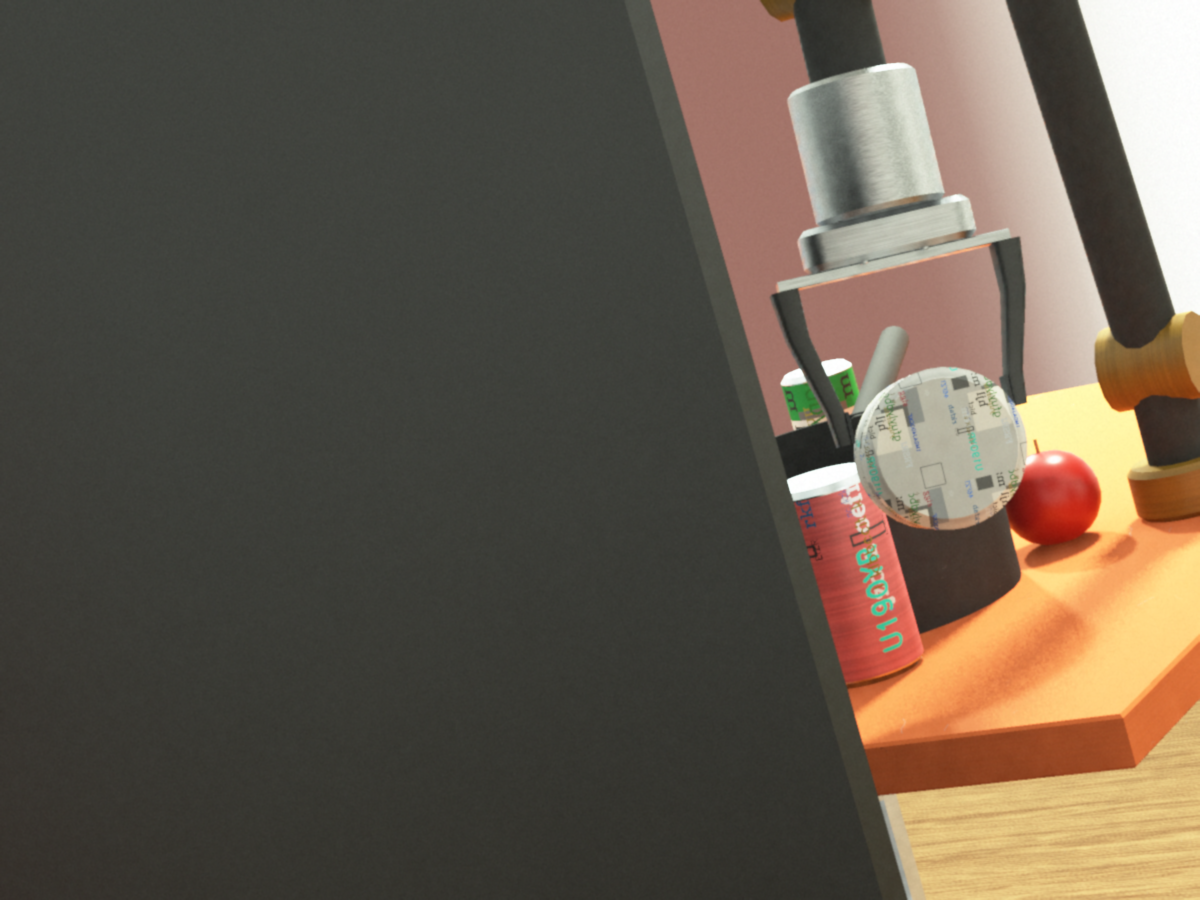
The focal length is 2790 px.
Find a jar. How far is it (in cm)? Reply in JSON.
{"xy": [941, 449], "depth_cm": 150.0}
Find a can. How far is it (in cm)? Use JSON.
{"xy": [857, 576], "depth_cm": 162.9}
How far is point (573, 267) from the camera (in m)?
1.170
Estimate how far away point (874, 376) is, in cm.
195.8
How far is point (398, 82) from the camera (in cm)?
118.9
